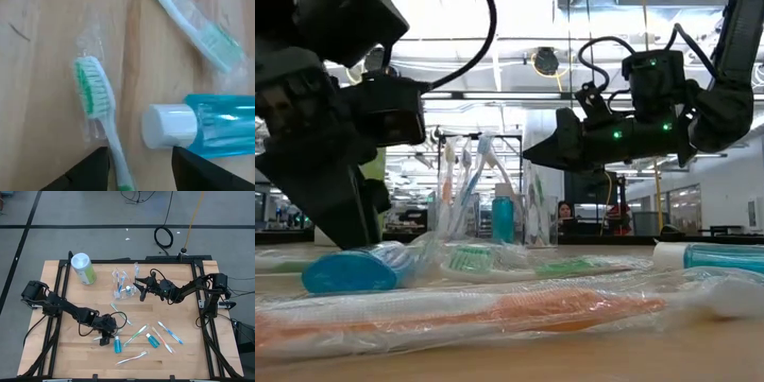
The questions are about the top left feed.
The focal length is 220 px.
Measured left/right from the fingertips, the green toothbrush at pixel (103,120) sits 0.017 metres left.
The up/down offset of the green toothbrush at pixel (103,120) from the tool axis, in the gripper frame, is 0.020 metres up.
